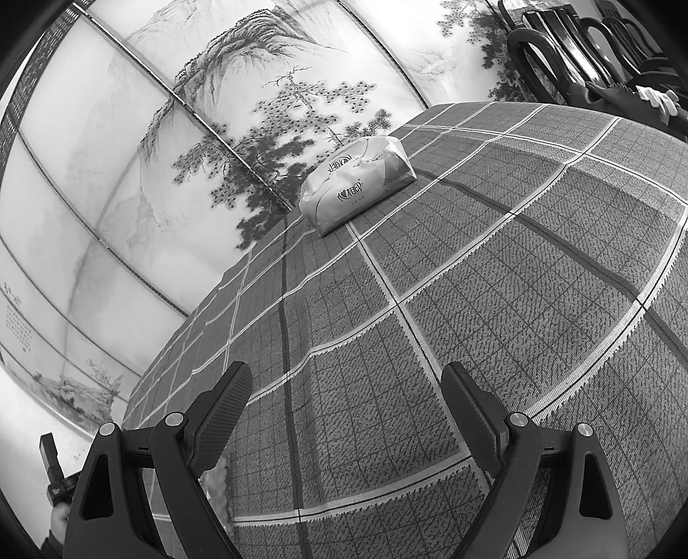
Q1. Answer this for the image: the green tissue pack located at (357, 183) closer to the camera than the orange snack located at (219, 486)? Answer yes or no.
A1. No.

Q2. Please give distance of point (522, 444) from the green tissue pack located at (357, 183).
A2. 272 mm.

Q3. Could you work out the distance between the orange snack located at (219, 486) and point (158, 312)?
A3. 804 mm.

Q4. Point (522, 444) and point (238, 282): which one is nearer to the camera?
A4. Point (522, 444).

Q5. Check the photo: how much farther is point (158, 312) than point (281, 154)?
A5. 162 mm.

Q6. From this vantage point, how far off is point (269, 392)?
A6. 201 mm.

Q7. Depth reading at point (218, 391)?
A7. 82 mm.

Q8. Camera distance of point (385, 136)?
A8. 266 mm.

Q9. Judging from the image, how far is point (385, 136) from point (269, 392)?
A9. 291 mm.

